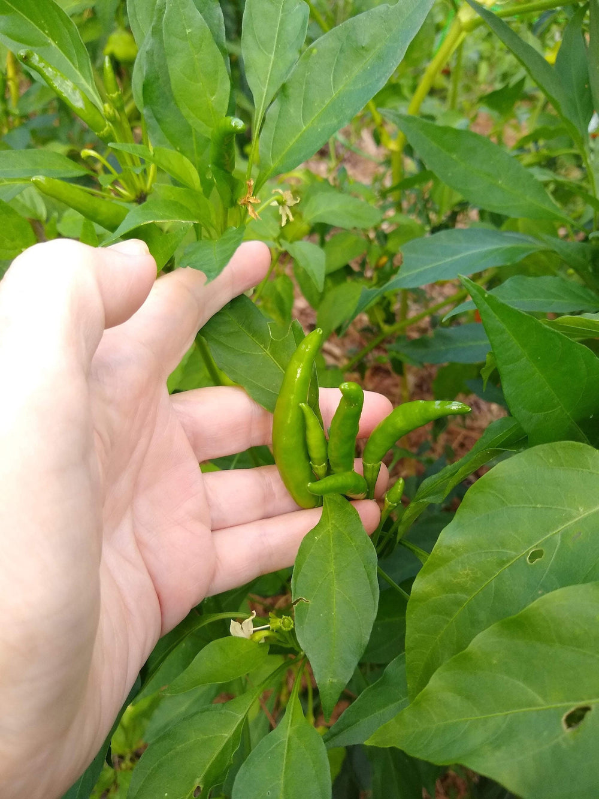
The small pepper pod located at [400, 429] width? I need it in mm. Approximately 8mm.
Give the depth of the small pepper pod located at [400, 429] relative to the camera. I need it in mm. Approximately 253mm.
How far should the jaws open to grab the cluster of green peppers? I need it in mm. Approximately 65mm.
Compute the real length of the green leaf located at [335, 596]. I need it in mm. Approximately 67mm.
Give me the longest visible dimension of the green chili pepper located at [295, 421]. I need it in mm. Approximately 58mm.
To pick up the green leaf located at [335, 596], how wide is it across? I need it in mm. Approximately 26mm.
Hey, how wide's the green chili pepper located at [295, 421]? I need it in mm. Approximately 11mm.
